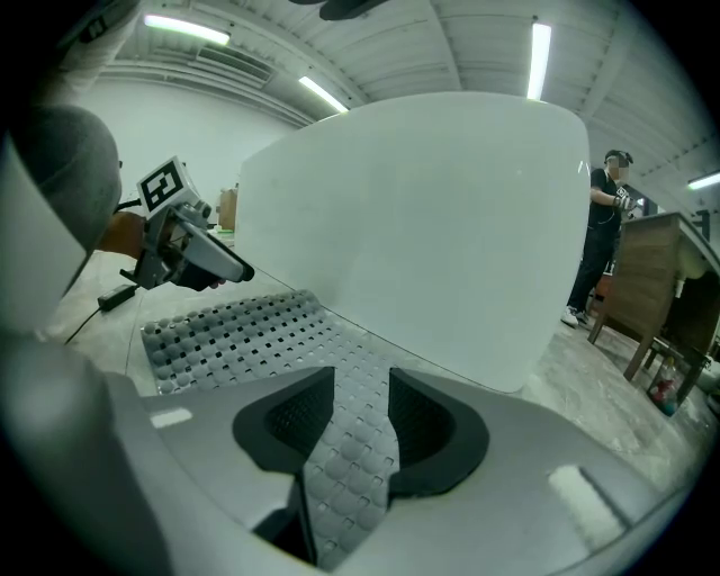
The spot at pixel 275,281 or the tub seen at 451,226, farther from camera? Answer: The spot at pixel 275,281
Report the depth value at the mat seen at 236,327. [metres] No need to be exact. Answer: Approximately 0.26 metres
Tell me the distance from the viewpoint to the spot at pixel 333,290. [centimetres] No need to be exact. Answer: Approximately 45 centimetres
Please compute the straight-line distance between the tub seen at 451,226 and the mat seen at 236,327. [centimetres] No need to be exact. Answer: Approximately 42 centimetres
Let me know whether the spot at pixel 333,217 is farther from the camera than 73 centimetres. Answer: No
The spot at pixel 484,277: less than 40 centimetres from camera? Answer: Yes
